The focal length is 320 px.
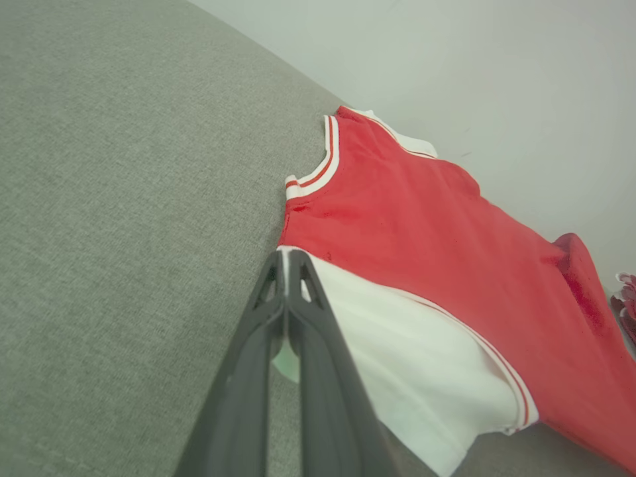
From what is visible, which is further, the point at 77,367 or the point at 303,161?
the point at 303,161

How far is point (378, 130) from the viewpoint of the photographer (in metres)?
0.38

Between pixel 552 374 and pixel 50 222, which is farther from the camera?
pixel 552 374

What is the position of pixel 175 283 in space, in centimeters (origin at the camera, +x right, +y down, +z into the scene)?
(-7.8, 2.5, 16.7)

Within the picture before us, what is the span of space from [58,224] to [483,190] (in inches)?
28.89

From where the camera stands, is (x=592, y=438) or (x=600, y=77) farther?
(x=600, y=77)

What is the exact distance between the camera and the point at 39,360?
123 millimetres

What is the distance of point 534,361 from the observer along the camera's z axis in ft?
0.88

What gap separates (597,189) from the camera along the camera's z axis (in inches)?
26.25

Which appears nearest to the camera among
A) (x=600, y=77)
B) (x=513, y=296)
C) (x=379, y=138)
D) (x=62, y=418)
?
(x=62, y=418)

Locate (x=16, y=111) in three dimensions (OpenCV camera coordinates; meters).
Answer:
(-0.182, -0.078, 0.172)

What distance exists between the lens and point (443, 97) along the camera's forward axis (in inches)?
24.07

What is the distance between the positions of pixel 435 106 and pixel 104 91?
0.56 m

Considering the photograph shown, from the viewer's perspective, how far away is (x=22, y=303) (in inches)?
5.09

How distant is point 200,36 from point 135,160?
22.8 cm

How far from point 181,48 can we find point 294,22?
13.36 inches

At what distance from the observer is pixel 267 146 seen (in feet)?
0.87

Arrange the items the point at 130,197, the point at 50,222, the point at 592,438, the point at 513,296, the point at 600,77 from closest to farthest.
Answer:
the point at 50,222 < the point at 130,197 < the point at 592,438 < the point at 513,296 < the point at 600,77

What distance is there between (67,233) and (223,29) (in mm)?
359

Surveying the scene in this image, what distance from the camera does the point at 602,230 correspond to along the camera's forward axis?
71.6 centimetres

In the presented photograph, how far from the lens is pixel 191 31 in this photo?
0.34m

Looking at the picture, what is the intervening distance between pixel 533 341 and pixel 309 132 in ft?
0.89

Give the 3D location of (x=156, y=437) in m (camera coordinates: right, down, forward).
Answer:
(-0.072, 0.089, 0.130)
